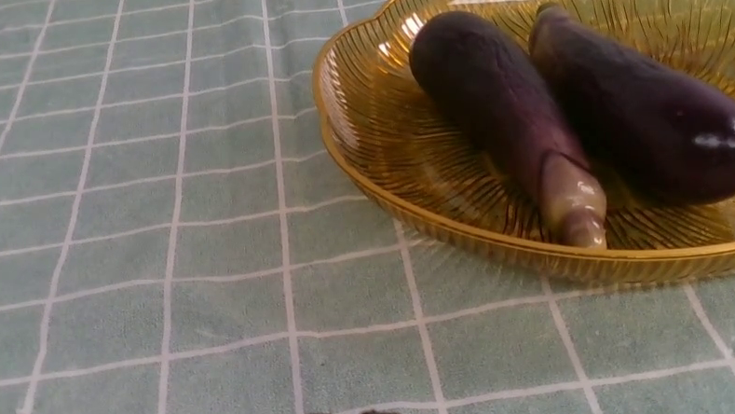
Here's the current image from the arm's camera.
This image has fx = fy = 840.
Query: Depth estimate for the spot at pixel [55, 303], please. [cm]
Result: 32.7 centimetres, roughly.
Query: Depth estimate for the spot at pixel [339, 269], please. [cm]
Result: 32.9 centimetres, roughly.
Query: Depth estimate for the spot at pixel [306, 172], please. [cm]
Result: 38.4 centimetres, roughly.
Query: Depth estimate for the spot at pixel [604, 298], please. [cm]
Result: 30.3 centimetres, roughly.
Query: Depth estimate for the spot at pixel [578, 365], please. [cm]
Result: 28.0 centimetres, roughly.
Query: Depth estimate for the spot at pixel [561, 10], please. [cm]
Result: 41.6 centimetres, roughly.
